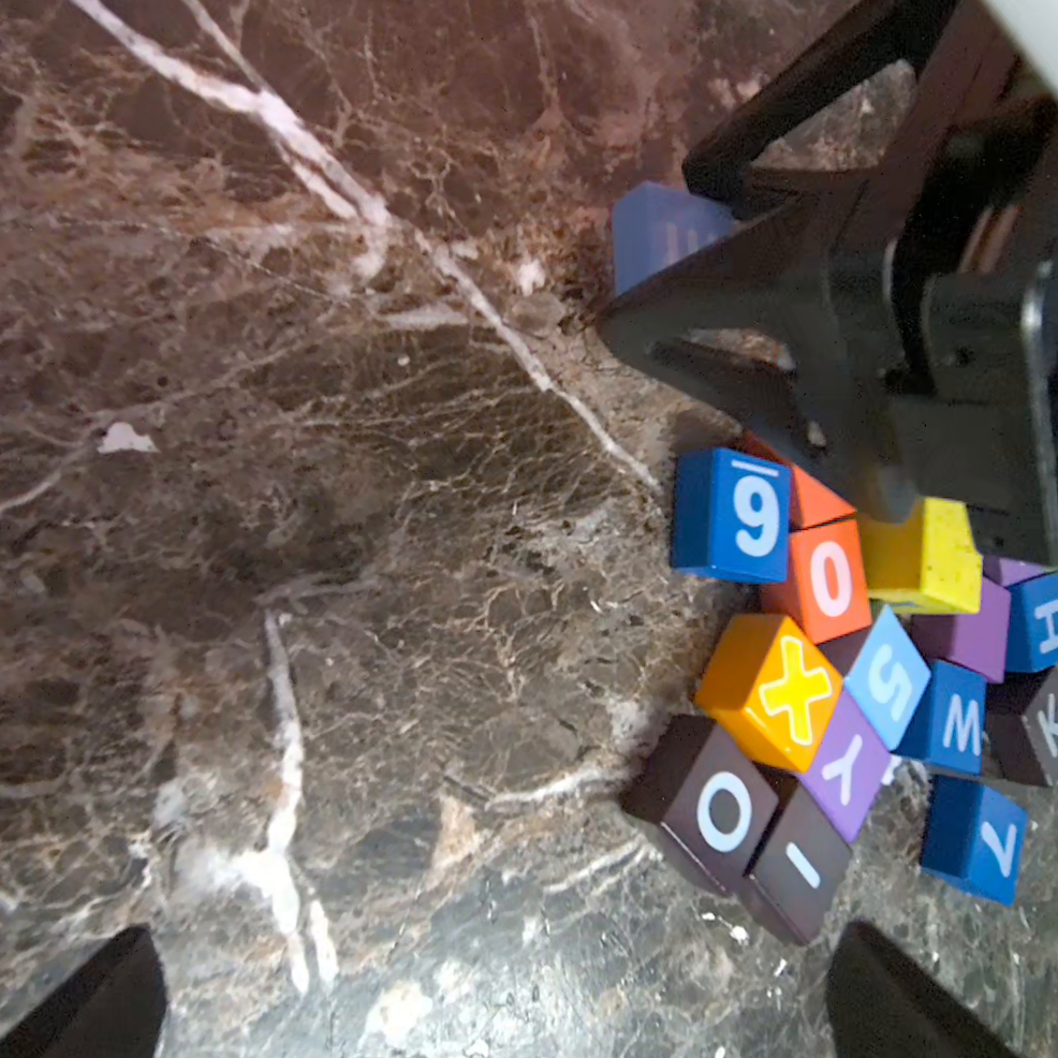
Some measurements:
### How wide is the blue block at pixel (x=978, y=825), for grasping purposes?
About 3.3 centimeters, judging by the image.

